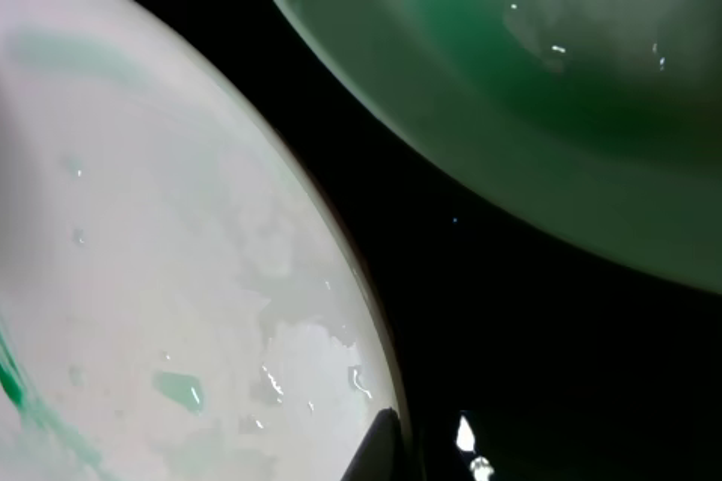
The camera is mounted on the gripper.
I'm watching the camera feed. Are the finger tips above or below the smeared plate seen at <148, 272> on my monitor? Below
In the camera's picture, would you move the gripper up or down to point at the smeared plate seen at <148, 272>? Up
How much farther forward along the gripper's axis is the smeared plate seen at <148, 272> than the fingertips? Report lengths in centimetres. 3.8 cm
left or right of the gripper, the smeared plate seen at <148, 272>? Left
